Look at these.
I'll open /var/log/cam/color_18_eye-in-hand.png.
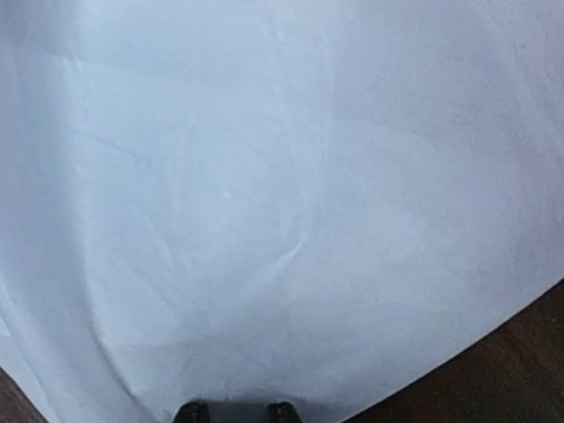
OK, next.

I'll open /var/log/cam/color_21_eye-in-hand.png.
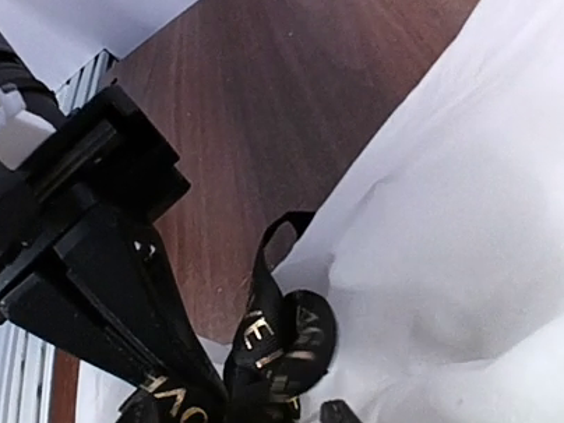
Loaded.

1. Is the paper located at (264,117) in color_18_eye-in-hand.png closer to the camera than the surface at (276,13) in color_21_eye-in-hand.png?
Yes.
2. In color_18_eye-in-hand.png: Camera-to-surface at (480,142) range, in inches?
3.8 in.
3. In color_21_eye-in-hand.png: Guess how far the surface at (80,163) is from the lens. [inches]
5.2 in.
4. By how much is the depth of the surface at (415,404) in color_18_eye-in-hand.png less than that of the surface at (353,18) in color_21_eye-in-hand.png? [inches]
8.1 in.
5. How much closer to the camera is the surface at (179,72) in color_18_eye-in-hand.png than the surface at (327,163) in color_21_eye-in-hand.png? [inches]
6.4 in.
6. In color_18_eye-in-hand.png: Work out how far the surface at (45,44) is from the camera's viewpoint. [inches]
3.8 in.
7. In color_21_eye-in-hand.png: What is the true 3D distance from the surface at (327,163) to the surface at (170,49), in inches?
10.6 in.
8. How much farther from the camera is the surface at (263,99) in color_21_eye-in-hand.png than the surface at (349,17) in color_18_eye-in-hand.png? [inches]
8.8 in.
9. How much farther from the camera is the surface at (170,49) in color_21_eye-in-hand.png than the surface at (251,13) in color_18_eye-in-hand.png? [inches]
13.9 in.
